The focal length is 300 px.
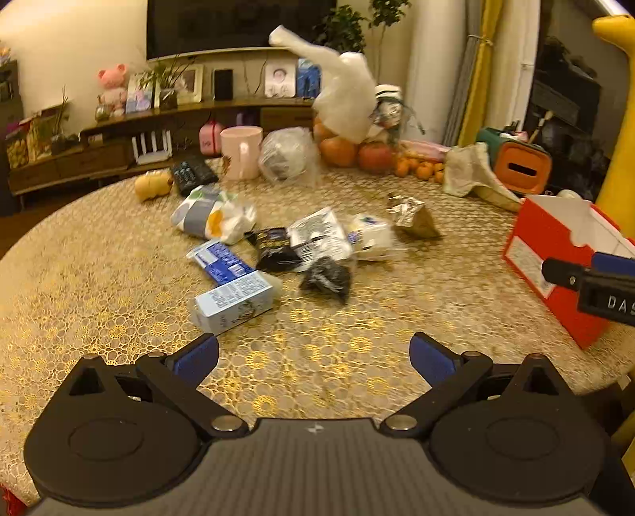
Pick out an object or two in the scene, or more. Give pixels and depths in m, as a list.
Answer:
- wrappers (318, 238): 0.343 m

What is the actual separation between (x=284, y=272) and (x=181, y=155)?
1.635m

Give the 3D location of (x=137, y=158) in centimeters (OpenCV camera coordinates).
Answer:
(-110.7, -66.0, 154.2)

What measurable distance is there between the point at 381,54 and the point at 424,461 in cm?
201.1

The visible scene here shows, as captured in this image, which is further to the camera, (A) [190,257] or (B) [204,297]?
(A) [190,257]

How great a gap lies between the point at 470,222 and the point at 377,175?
9.05 inches

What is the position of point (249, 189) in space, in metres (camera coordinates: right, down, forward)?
(-0.118, -0.135, 0.518)

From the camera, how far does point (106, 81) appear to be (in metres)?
1.299

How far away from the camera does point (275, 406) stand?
0.211 meters

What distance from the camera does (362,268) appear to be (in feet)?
1.163

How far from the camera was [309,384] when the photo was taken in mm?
230

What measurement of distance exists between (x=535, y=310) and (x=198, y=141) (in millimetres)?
1914

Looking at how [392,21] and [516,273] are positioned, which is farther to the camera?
[392,21]

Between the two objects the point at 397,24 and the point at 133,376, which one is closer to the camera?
the point at 133,376

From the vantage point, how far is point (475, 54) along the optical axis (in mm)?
1165

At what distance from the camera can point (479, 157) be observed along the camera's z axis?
58.6 cm

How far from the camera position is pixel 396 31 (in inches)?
54.64

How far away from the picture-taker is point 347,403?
0.217 metres
